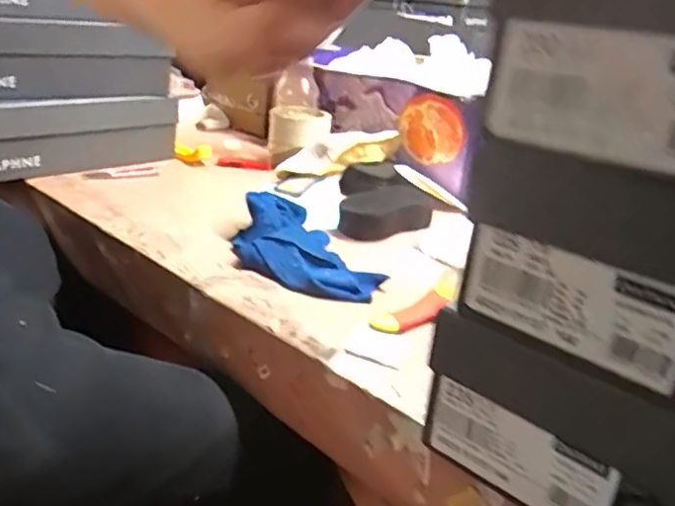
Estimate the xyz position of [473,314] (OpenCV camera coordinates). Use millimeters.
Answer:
(72, 33, 340)

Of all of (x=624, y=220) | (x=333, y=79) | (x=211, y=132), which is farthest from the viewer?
(x=211, y=132)

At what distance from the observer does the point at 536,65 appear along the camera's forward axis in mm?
274

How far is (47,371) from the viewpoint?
1.391ft

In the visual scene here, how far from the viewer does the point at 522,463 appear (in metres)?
0.342

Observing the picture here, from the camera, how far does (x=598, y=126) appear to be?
0.875 ft

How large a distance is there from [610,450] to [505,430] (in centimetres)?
5.4

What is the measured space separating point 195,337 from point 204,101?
694 mm

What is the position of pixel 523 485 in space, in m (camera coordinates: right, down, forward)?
(0.099, 0.124, 0.345)

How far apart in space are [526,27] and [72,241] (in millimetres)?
584

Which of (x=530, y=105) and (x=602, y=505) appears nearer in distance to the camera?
(x=530, y=105)

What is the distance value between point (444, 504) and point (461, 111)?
530mm

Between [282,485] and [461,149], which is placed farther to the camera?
[461,149]

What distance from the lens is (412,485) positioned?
1.378 ft

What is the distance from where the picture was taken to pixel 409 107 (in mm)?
855

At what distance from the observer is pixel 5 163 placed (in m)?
0.740

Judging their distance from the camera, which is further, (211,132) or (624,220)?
(211,132)

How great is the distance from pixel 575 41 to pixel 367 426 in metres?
0.281

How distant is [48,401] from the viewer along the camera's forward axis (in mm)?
407

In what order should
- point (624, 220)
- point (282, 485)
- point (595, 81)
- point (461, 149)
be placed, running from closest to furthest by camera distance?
point (595, 81) → point (624, 220) → point (282, 485) → point (461, 149)

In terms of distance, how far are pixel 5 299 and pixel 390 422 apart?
1.024 ft

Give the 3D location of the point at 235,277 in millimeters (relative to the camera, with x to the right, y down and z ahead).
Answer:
(-91, 22, 565)

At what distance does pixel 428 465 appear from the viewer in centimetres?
41.1
